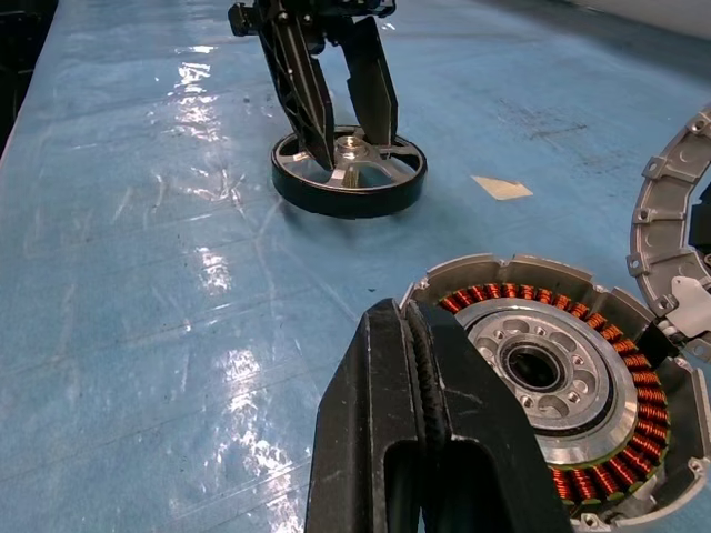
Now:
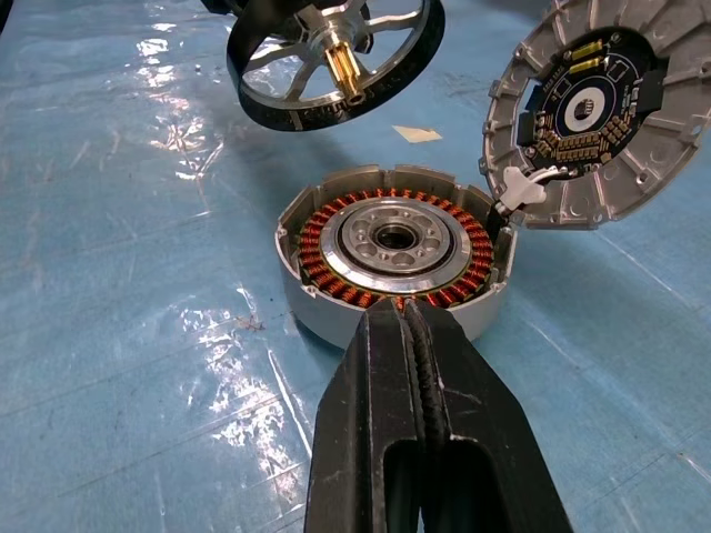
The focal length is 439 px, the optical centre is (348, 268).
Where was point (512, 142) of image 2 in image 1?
[682, 242]
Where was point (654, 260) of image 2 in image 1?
out of view
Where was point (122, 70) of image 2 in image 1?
[165, 100]
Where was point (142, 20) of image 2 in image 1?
[184, 41]
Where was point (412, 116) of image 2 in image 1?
[491, 162]
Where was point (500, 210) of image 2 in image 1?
[667, 332]
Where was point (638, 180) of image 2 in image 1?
out of view
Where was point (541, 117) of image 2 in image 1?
out of view
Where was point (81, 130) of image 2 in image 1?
[122, 174]
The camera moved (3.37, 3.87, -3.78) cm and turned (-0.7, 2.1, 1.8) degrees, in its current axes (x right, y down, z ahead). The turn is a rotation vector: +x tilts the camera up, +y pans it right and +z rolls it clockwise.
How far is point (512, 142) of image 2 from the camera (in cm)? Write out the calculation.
In image 1: (682, 242)
Lens distortion: small
Corrected for the turn = (682, 242) rotated by (0.7, -2.1, -1.8) degrees = (657, 227)
Disparity in x = 657 - 512 = 145 px
Pixels from centre = 657 - 348 = 309 px
Depth = (focal length × move right - pixels from centre × move ahead) / disparity = (439 × 3.37 - 309 × (-3.78)) / 145 = (1479.43 - (-1168.02)) / 145 = 2647.45 / 145 = 18.3 cm
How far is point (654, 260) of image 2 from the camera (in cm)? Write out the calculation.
In image 1: out of view, so can't triangulate
Depth by eye ≈ 21.1 cm
